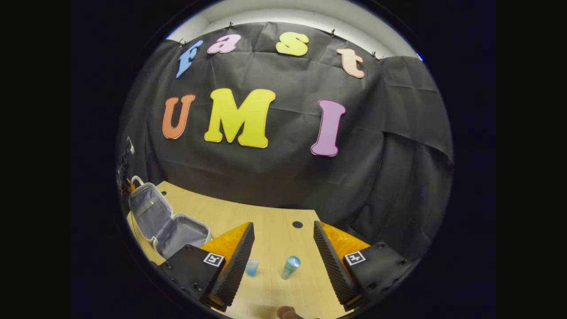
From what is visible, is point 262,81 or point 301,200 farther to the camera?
point 301,200

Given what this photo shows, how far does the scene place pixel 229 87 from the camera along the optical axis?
60.4 cm

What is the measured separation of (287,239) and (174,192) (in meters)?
0.740

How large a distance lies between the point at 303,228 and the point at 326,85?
0.852 meters

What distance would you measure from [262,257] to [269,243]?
0.303 ft

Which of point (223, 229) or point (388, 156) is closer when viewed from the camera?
point (223, 229)

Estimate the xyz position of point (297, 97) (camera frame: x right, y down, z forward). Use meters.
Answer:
(0.073, -0.423, 0.632)

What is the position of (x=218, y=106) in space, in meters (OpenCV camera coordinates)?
(-0.334, -0.390, 0.628)

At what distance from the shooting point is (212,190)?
77.0 cm

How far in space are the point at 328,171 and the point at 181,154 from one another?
0.855 meters

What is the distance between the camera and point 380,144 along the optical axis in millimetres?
759

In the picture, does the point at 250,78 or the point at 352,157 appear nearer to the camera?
the point at 250,78

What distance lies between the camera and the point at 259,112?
0.648 m

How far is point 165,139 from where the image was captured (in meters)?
0.665

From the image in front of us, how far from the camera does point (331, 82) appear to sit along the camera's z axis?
2.009ft

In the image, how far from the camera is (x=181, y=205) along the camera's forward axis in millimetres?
632

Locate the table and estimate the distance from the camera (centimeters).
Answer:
[274,212], 78.2 centimeters

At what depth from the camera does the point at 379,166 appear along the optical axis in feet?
2.660

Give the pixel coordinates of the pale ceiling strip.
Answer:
(288, 20)
